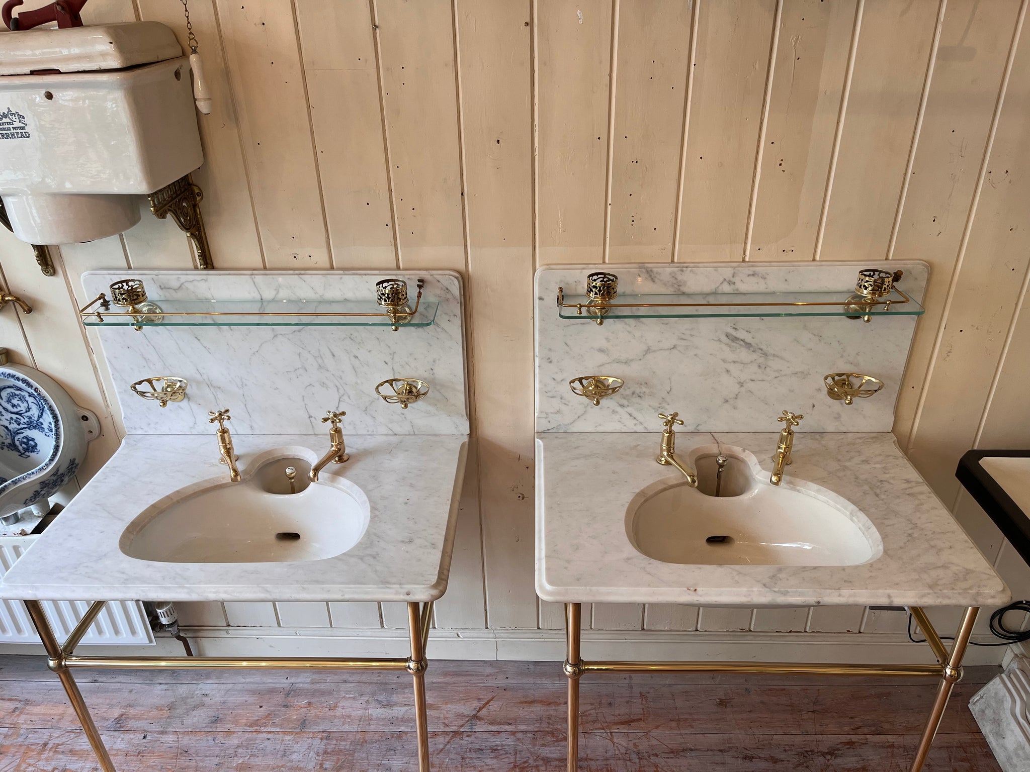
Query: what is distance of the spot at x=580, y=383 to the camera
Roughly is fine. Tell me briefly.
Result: 192 cm or so.
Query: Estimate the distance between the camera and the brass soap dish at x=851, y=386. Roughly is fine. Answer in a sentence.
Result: I'd say 190 cm.
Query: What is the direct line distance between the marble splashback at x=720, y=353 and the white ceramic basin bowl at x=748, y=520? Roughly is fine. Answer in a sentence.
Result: I'd say 32 cm.
